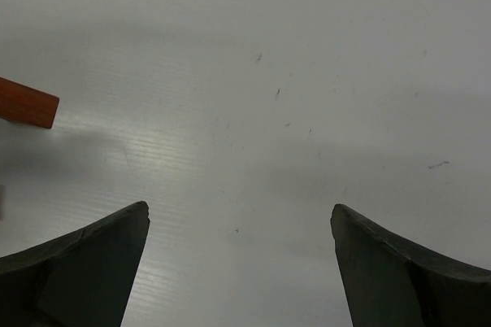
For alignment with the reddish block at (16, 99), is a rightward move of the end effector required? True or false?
False
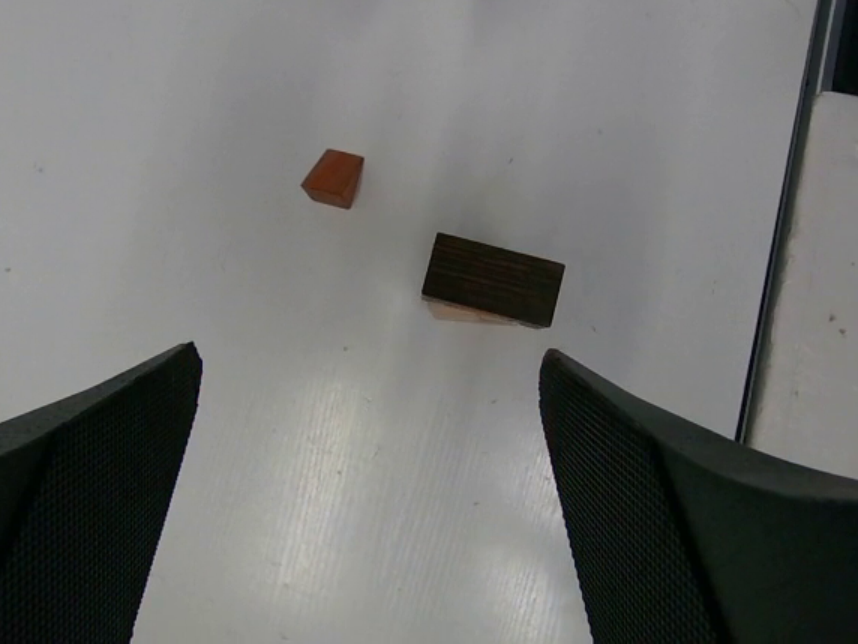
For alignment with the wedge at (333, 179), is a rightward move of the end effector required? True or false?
False
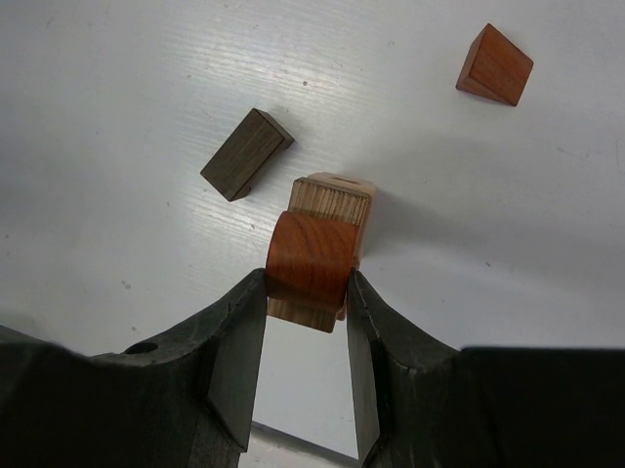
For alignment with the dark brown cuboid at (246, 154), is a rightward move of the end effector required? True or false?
False
